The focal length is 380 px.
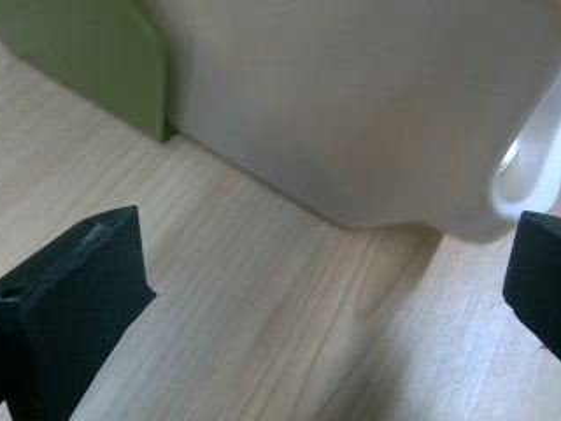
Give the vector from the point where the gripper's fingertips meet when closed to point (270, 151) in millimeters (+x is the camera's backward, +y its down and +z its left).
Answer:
(-26, -29, 16)

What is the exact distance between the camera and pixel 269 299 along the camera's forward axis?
0.145 meters

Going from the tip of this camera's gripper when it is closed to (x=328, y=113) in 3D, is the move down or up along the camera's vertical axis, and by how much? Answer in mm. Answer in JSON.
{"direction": "up", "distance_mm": 34}

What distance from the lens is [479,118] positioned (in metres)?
0.075

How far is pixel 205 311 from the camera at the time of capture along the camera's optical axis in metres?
0.144

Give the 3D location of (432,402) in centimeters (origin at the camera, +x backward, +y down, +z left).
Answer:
(-12.6, 6.5, -5.1)

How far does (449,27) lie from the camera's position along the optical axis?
0.064 meters

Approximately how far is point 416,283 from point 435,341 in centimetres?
2.2

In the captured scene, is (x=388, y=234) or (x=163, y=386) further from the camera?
(x=388, y=234)

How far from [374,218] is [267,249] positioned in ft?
0.148

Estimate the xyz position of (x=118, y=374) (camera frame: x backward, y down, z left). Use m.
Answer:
(-0.135, 0.058, 0.057)

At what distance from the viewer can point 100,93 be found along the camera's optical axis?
177 mm

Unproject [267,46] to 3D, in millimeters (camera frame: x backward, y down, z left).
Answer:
(-96, -41, 3)

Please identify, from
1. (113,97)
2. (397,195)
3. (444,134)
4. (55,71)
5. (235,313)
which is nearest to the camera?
(444,134)

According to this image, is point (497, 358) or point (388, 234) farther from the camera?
point (388, 234)

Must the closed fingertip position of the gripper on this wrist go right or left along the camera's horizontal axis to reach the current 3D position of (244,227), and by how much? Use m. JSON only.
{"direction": "left", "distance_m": 0.027}

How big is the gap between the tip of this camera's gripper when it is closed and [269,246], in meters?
0.046

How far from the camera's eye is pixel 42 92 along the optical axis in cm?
20.2

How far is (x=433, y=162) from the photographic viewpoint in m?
0.093

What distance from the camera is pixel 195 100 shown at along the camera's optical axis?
14.3cm

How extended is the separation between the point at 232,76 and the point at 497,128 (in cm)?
7.5

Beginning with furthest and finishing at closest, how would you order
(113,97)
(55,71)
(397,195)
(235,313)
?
(55,71) → (113,97) → (235,313) → (397,195)

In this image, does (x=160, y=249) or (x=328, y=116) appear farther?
(x=160, y=249)

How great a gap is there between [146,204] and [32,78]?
0.110 meters

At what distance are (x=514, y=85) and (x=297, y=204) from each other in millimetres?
106

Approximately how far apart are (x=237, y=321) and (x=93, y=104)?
13.6 cm

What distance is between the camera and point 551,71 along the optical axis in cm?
6.0
